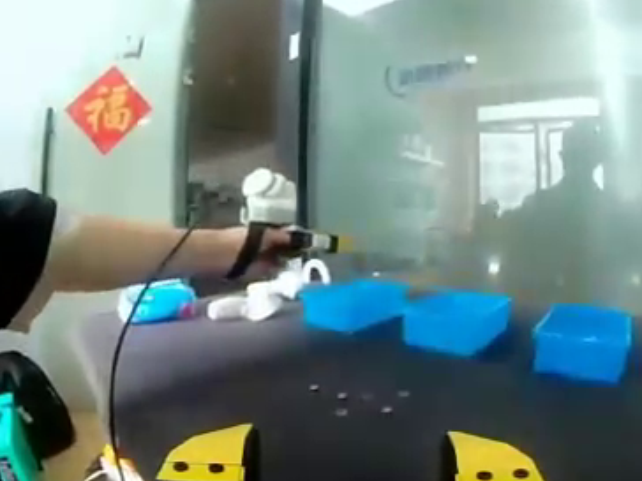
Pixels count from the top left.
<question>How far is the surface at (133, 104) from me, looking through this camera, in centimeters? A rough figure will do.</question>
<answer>161 centimeters</answer>
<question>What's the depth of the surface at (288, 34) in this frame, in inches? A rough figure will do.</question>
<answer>43 inches</answer>
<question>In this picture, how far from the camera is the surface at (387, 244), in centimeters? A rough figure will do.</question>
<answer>92 centimeters</answer>
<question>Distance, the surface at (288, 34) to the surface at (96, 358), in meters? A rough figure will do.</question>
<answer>1.07 meters</answer>
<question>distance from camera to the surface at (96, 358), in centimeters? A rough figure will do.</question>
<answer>42 centimeters</answer>
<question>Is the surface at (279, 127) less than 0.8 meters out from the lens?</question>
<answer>Nope</answer>
